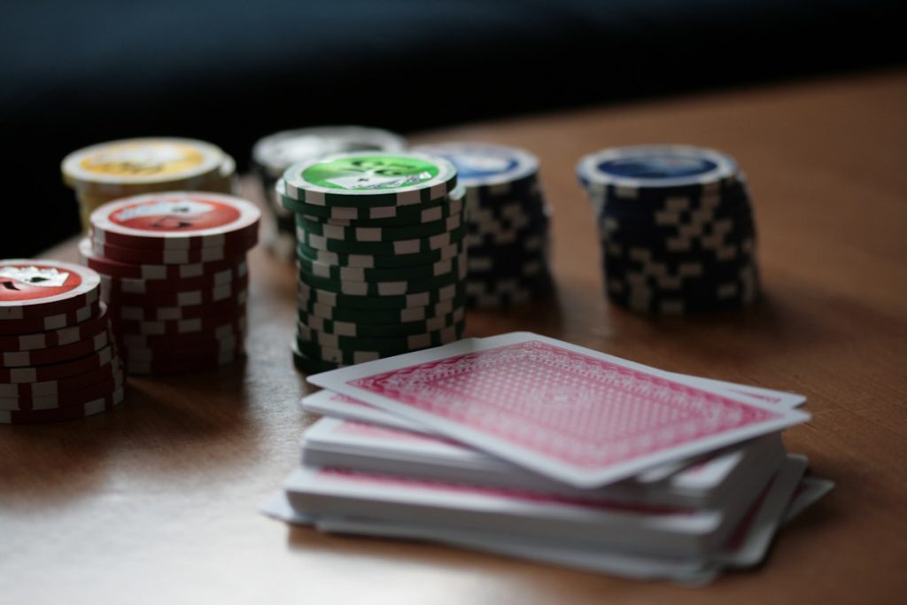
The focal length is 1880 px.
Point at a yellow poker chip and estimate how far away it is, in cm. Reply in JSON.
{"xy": [143, 164], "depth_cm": 48.5}
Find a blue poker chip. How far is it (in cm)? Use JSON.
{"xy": [656, 171], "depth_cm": 47.6}
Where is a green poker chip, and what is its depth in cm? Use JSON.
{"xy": [381, 213], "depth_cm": 41.1}
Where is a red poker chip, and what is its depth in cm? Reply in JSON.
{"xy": [176, 221], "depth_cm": 43.3}
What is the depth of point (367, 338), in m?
0.421
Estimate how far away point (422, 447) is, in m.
0.359
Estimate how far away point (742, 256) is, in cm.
46.6
